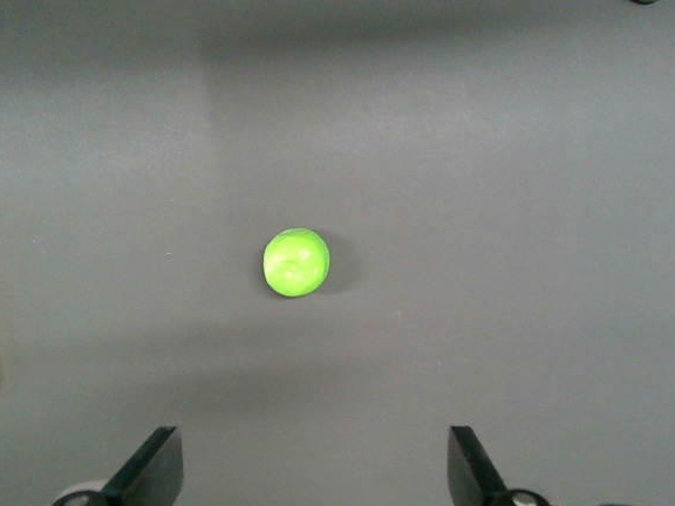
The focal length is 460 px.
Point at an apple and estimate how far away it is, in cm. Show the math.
Location: (298, 260)
Endpoints: (296, 228), (296, 296)
Apparent size = 296 - 228 = 68 px
Actual size ≈ 7.6 cm
Distance = focal length * actual size / apparent size = 460 * 7.6 / 68 = 51.4 cm
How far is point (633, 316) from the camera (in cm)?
57.5
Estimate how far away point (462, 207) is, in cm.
54.6
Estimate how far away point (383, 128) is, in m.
0.527
